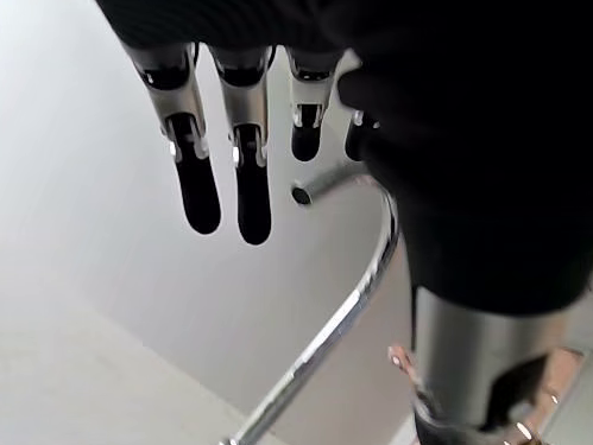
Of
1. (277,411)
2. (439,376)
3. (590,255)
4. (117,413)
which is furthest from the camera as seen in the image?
(117,413)

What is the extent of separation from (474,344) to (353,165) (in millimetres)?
248

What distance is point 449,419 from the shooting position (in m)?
0.112

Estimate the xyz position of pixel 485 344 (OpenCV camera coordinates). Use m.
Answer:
(0.039, 0.025, 0.075)

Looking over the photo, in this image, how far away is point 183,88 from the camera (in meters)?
0.125

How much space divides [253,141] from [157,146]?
0.894m

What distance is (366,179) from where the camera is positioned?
32.6 centimetres

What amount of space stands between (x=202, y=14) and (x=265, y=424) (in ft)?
1.271

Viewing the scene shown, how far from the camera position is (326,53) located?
10.6 cm

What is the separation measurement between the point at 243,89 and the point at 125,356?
800 millimetres

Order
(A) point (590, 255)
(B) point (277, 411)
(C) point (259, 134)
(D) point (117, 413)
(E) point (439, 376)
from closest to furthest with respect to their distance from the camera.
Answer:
(A) point (590, 255), (E) point (439, 376), (C) point (259, 134), (B) point (277, 411), (D) point (117, 413)

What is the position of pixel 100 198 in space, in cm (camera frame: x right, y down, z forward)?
(-48.1, -5.8, 92.3)

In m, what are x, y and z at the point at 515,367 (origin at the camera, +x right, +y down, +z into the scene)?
(0.048, 0.032, 0.080)

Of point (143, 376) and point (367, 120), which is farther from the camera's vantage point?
point (143, 376)

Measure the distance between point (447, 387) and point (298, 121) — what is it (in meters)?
0.124

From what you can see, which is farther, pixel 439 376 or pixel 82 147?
pixel 82 147

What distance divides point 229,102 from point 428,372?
0.108 metres

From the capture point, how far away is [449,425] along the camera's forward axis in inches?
4.52

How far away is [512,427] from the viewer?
0.277 ft

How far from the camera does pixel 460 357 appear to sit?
80 millimetres

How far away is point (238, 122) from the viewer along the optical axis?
14.0 centimetres

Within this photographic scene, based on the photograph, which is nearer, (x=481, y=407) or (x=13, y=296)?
(x=481, y=407)

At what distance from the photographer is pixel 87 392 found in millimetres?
564
